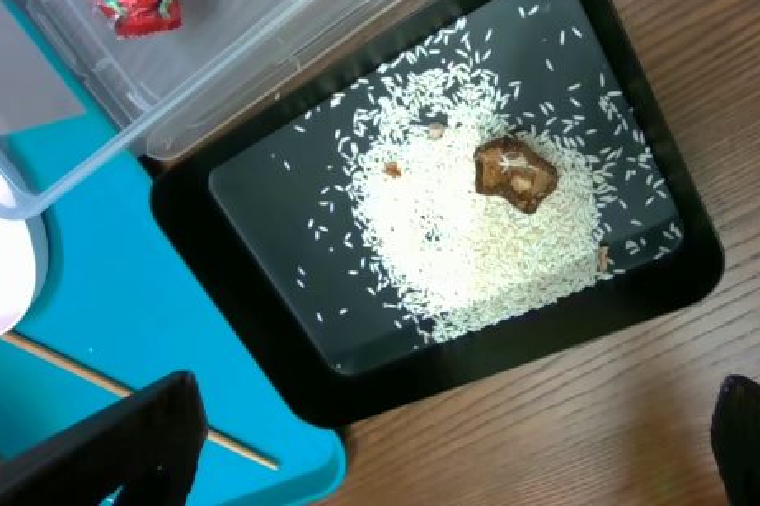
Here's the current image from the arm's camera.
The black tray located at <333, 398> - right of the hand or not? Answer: no
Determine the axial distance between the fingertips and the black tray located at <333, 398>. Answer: 19.9 centimeters
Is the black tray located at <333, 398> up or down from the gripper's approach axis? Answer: down
